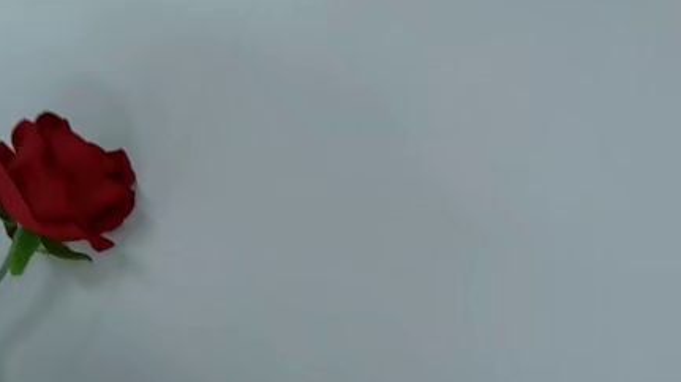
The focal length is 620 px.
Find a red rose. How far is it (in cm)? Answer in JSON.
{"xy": [52, 180], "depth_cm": 32.6}
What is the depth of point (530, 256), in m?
0.27
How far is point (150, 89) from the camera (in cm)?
39.5
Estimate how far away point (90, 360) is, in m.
0.35
